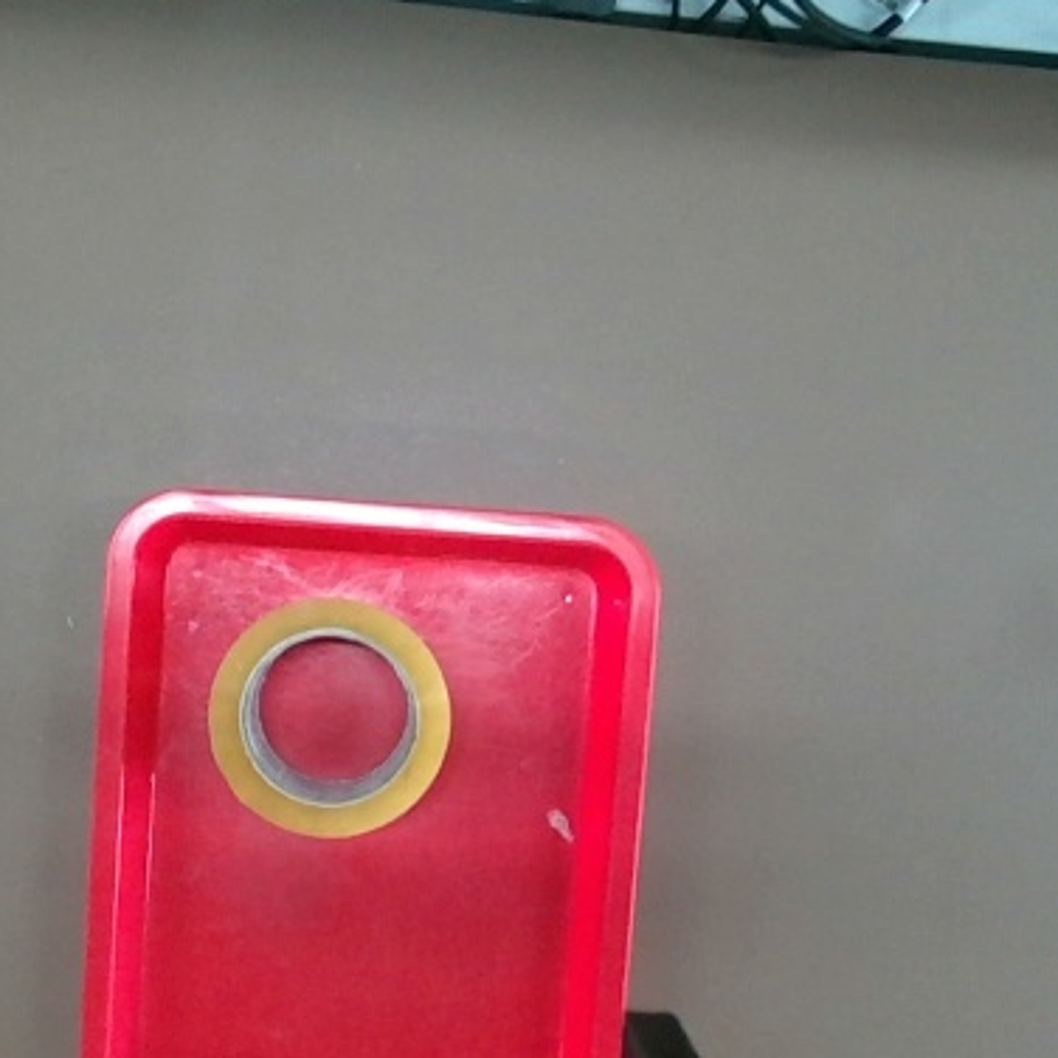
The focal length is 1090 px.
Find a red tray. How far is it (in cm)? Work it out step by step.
Location: (384, 1003)
Endpoints: (94, 824), (633, 858)
Apparent size = √((633 − 94)² + (858 − 824)²) = 540 px
Actual size ≈ 26.3 cm
Depth = focal length × actual size ÷ apparent size = 1090 × 26.3 ÷ 540 = 53.1 cm
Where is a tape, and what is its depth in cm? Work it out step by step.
Location: (322, 806)
Endpoints: (209, 718), (451, 718)
Apparent size = 451 − 209 = 242 px
Actual size ≈ 11.2 cm
Depth = focal length × actual size ÷ apparent size = 1090 × 11.2 ÷ 242 = 50.4 cm
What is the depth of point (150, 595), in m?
0.537
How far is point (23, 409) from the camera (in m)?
0.545
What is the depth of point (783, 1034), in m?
0.563
